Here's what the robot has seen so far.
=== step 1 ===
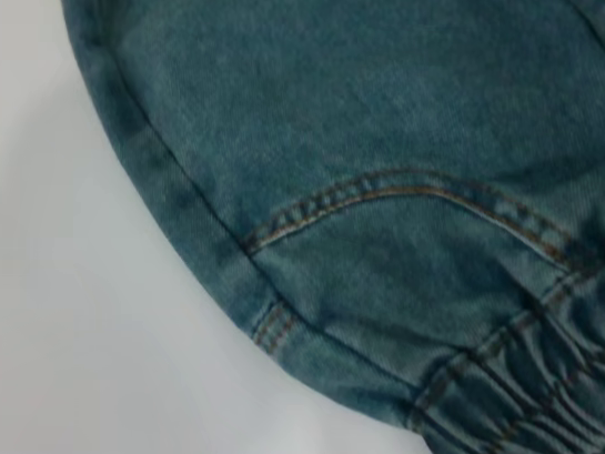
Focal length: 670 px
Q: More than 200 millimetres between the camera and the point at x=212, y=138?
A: Yes
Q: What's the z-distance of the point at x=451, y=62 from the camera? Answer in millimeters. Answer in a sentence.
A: The camera depth at the point at x=451, y=62 is 264 millimetres.
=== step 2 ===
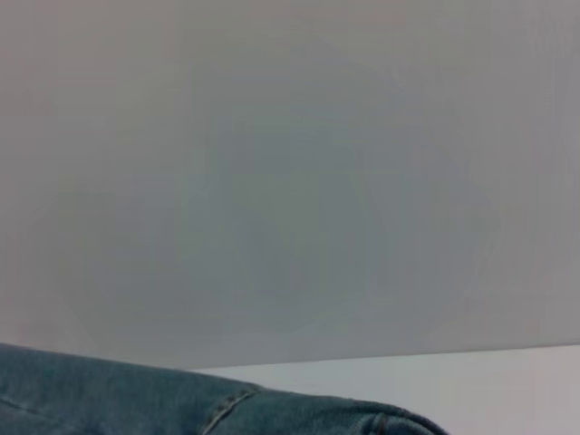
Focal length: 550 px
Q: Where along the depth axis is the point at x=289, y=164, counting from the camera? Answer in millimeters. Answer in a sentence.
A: The photo places the point at x=289, y=164 at a depth of 392 millimetres.
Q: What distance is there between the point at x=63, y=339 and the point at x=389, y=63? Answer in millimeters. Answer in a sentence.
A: The distance from the point at x=63, y=339 to the point at x=389, y=63 is 448 millimetres.
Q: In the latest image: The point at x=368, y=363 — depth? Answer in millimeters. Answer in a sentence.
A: From the lens, the point at x=368, y=363 is about 459 millimetres away.
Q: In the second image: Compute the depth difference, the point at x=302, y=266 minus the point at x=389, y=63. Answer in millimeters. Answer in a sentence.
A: The point at x=302, y=266 is more remote from the camera than the point at x=389, y=63 by 98 millimetres.
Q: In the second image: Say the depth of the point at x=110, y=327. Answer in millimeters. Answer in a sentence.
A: The point at x=110, y=327 lies at roughly 552 millimetres from the camera.
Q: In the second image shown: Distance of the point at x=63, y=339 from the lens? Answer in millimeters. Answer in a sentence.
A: The z-distance from the camera to the point at x=63, y=339 is 586 millimetres.
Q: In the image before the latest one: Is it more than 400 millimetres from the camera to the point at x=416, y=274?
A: No
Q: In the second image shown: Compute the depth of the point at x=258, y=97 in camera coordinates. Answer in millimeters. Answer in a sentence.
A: The point at x=258, y=97 appears at a camera distance of 373 millimetres.
